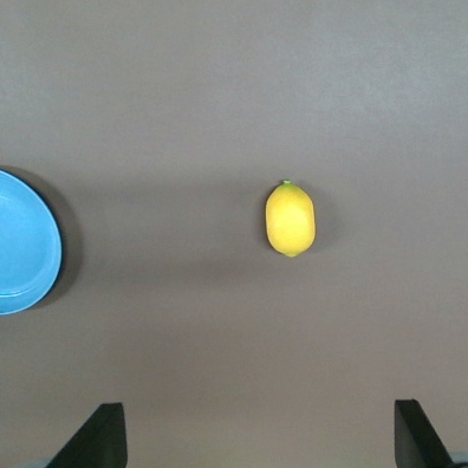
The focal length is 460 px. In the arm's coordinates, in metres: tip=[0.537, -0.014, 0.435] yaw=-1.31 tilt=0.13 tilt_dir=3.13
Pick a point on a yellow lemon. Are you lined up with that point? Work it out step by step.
Yellow lemon: pixel (290, 209)
Spot straight below the gripper: (289, 214)
Offset right in the image ≈ 0.001 m
Offset up in the image ≈ 0.005 m
Image right, in the arm's axes = (cos(yaw), sin(yaw)) = (cos(-1.31), sin(-1.31)) = (0.258, -0.966)
Image up, in the arm's axes = (-sin(yaw), cos(yaw)) = (0.966, 0.258)
Move = offset right · image right + offset up · image up = 0.001 · (0.258, -0.966) + 0.005 · (0.966, 0.258) = (0.005, 0.000) m
New position = tip + move = (0.537, -0.014) + (0.005, 0.000) = (0.542, -0.014) m
Length of the move = √(0.005² + 0.000²) = 0.005 m
Lined up (within 0.02 m)? 0.005 < 0.02, so yes
